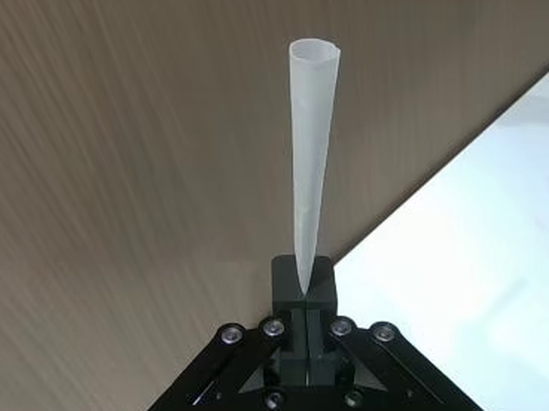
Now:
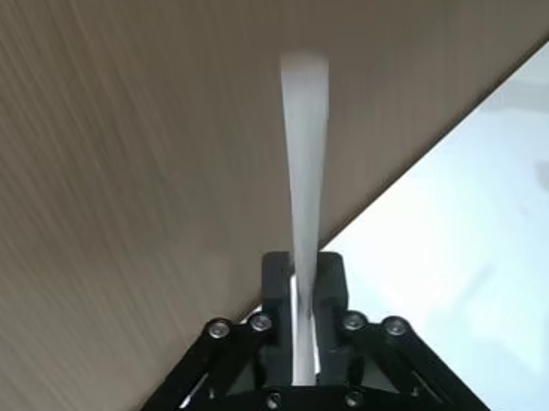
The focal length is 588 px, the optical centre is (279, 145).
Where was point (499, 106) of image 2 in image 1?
[515, 121]
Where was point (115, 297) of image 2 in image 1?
[140, 303]
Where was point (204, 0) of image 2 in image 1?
[225, 23]
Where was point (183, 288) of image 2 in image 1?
[205, 296]
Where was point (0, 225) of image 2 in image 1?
[35, 234]
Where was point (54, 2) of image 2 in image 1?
[86, 27]
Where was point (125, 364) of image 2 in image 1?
[150, 368]
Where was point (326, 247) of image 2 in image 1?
[344, 259]
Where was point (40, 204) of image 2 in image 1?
[72, 215]
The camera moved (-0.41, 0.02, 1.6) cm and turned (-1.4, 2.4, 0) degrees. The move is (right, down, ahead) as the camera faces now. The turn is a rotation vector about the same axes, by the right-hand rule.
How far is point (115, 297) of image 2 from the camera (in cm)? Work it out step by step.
In image 1: (140, 303)
Lens distortion: small
Corrected for the turn = (140, 303) rotated by (1.4, -2.4, 0) degrees = (115, 289)
Parallax in y = 289 - 297 = -8 px, too small to triangulate
Depth by eye ≈ 33.6 cm
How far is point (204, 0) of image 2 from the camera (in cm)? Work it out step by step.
In image 1: (225, 23)
Lens distortion: small
Corrected for the turn = (225, 23) rotated by (1.4, -2.4, 0) degrees = (200, 7)
Parallax in y = 7 - 0 = 7 px, too small to triangulate
Depth by eye ≈ 30.0 cm
